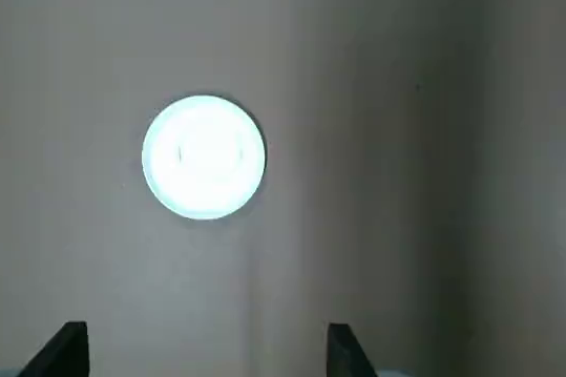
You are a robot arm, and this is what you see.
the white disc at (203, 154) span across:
18.8 centimeters.
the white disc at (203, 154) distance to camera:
62.9 centimeters.
